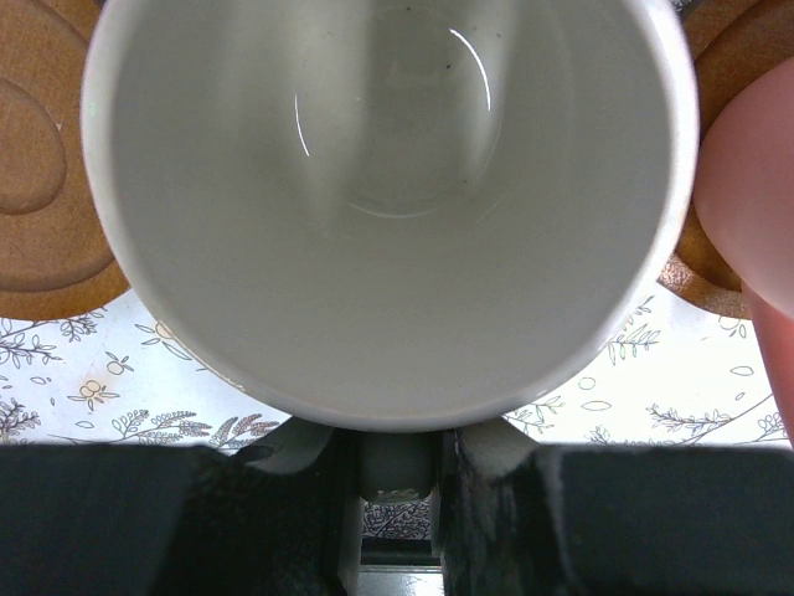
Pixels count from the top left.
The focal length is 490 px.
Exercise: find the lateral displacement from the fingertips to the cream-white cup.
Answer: 0.004 m left
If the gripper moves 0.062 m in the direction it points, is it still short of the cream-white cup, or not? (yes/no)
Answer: No
